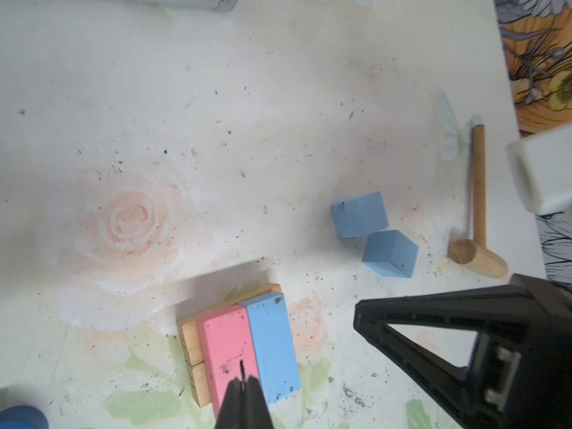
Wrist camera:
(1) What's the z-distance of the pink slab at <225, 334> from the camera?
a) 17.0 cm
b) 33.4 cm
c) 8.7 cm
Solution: a) 17.0 cm
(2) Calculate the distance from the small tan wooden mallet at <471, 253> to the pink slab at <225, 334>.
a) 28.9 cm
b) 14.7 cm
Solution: a) 28.9 cm
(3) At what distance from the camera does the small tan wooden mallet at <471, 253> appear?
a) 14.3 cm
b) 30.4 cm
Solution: b) 30.4 cm
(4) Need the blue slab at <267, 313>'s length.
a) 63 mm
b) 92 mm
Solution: a) 63 mm
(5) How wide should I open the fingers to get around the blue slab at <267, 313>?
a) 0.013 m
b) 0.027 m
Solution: b) 0.027 m
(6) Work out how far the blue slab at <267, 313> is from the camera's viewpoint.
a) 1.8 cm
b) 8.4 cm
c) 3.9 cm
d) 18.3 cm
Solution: d) 18.3 cm
